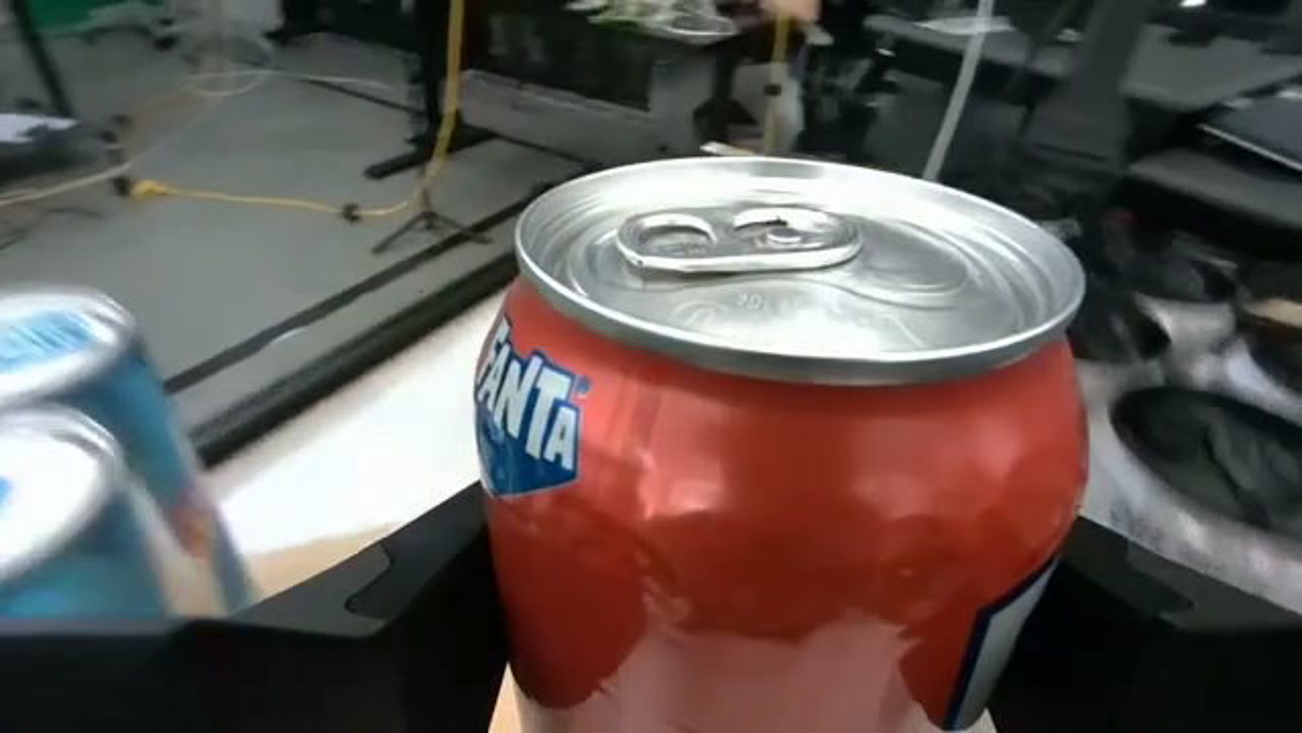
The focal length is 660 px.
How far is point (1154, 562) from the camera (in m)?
0.07
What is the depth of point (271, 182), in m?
2.52
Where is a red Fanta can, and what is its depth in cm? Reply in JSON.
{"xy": [784, 469], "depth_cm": 5.6}
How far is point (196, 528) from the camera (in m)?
0.18
